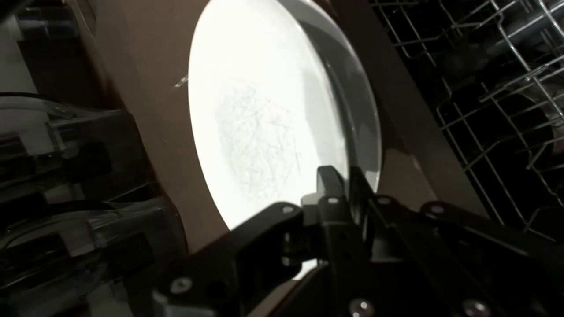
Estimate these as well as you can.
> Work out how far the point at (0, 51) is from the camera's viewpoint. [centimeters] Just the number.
66
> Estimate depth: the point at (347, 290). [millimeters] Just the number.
74
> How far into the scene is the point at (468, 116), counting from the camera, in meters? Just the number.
0.42
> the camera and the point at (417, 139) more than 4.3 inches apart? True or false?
True
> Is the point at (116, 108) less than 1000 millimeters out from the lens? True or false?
True
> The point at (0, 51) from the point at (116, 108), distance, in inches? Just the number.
11
